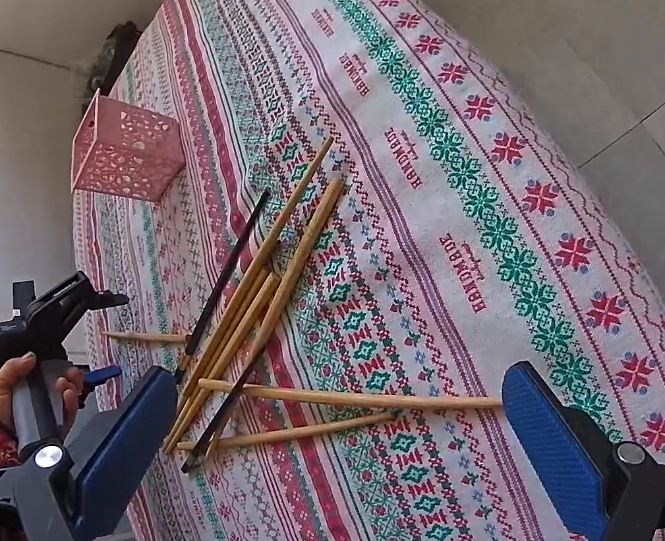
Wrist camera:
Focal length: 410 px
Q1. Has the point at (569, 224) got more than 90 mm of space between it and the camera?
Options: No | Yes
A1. Yes

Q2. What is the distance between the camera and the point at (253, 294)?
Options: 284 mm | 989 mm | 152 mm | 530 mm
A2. 284 mm

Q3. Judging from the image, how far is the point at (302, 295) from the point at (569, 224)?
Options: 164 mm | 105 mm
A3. 164 mm

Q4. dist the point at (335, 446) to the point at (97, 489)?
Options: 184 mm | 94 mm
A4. 184 mm

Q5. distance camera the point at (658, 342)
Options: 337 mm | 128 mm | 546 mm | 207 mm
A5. 128 mm

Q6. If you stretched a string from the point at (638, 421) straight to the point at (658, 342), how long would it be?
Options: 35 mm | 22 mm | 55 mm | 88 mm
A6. 35 mm

